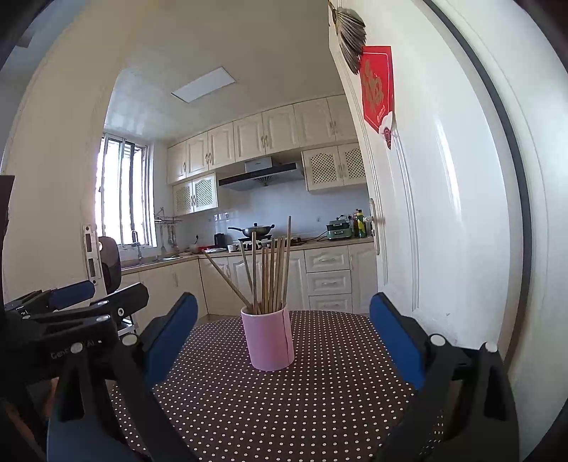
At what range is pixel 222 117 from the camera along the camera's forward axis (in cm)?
219.4

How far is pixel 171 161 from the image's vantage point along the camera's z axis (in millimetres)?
2561

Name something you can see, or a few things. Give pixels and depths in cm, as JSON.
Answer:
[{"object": "chopsticks", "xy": [270, 274], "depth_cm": 37.4}, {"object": "cup", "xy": [272, 339], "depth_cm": 31.4}]

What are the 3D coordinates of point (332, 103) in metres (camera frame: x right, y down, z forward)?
(0.508, -1.347, 1.972)

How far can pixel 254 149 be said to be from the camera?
2.220m

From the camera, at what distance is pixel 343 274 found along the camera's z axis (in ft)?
6.094

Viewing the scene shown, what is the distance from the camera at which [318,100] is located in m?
2.010

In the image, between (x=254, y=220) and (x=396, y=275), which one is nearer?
(x=396, y=275)

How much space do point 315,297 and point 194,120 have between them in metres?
2.279

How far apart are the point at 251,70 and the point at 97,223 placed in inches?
80.86

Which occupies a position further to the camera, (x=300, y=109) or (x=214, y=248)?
(x=214, y=248)

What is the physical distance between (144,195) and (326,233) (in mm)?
2249

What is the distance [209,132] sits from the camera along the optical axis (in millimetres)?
2370

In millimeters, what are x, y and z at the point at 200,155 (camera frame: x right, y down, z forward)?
(-1010, -939, 2421)

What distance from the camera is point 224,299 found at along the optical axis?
2216 millimetres

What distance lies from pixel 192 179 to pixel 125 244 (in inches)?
45.70

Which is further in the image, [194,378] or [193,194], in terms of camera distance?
[193,194]

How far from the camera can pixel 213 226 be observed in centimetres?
279.7
